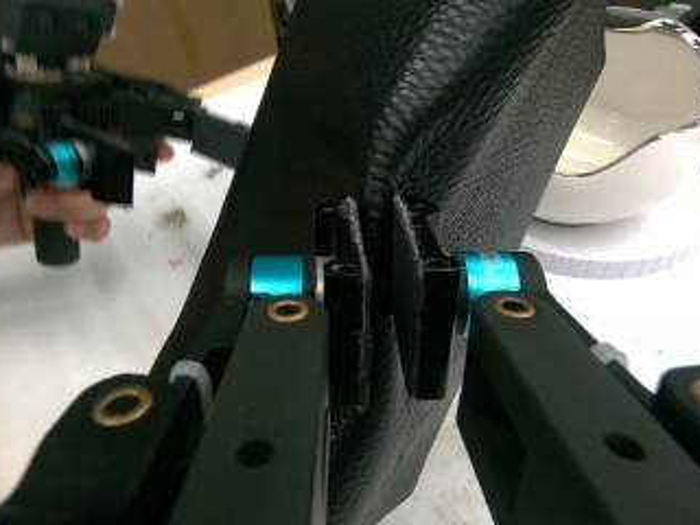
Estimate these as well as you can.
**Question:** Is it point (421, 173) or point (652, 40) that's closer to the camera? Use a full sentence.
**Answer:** Between point (421, 173) and point (652, 40), the lens is nearest to point (421, 173).

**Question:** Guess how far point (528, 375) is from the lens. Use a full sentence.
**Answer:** From where the picture was taken, point (528, 375) is about 6.2 cm away.

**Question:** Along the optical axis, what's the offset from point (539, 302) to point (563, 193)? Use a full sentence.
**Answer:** From the viewpoint, point (563, 193) is farther than point (539, 302) by approximately 18.0 cm.

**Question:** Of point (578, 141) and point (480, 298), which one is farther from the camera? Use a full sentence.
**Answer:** Comparing point (578, 141) and point (480, 298), the more distant object is point (578, 141).

